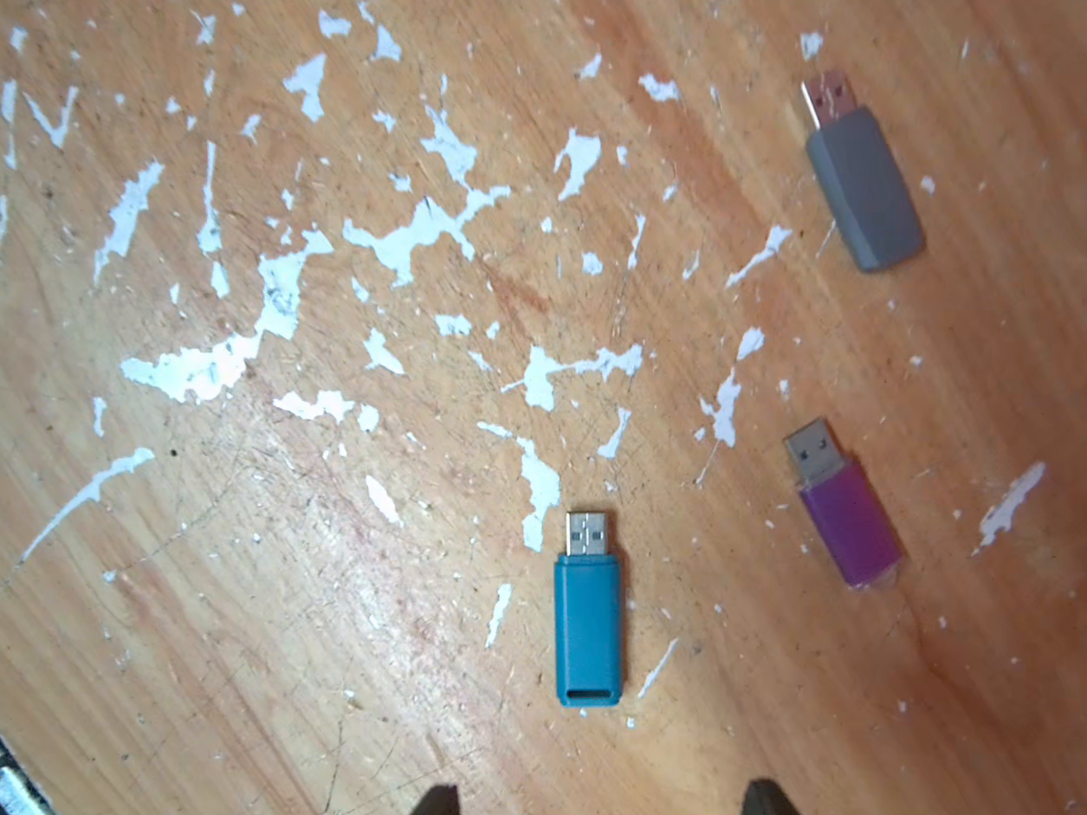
If the matching teal-blue plastic usb drive seen at (587, 625) and the purple plastic usb drive seen at (850, 516) were packed into a tray keeping their left-to-right order from the photo, which end would the purple plastic usb drive seen at (850, 516) go in, right or left? Right
Does moving the grey plastic usb drive seen at (861, 190) leftward, as the camera sees it, eat into the gap between it and the matching teal-blue plastic usb drive seen at (587, 625)? Yes
If rows were numbered upward starting from the bottom edge, which of the grey plastic usb drive seen at (861, 190) or the purple plastic usb drive seen at (850, 516) would be in a higher-numbered row? The grey plastic usb drive
